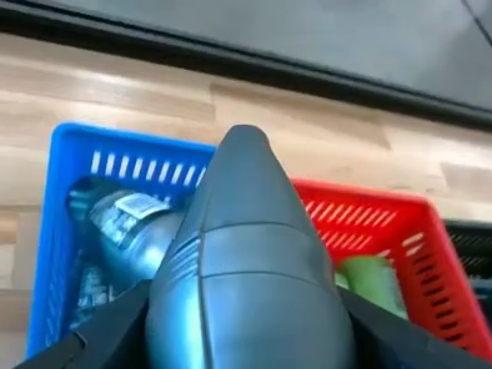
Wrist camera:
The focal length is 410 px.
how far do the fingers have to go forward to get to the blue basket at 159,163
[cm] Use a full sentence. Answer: Ignoring sideways offset, the blue basket at 159,163 is ahead of the fingertips along the approach axis by 11.7 centimetres.
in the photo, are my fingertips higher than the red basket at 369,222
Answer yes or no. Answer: No.
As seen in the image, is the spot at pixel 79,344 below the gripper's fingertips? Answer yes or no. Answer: Yes.
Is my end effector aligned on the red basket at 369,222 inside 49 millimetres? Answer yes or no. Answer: No.
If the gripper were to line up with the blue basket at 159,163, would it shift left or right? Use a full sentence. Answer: To reach the blue basket at 159,163, the hand has to go left.
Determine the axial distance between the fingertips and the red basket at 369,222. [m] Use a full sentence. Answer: Moving straight along its axis, the tool tip reaches the level of the red basket at 369,222 after 0.158 metres.
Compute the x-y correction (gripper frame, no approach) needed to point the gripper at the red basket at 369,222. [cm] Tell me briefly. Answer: Move 10.2 centimetres to the right and 3.3 centimetres down.
